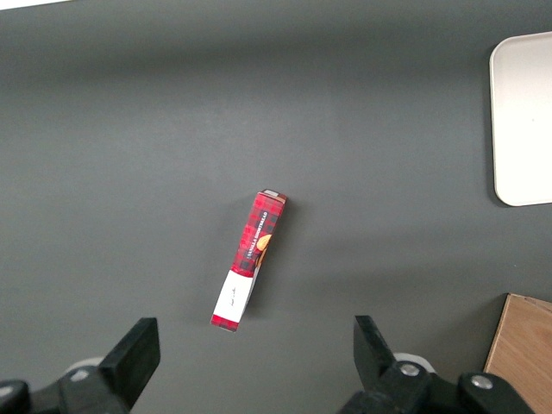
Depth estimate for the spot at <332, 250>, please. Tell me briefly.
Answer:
Maybe 57.0 centimeters.
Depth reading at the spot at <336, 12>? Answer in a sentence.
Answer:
The camera is 52.6 centimeters from the spot at <336, 12>.
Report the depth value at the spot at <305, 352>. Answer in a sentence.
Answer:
Its depth is about 59.2 centimeters.
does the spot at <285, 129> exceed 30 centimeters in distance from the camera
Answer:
yes
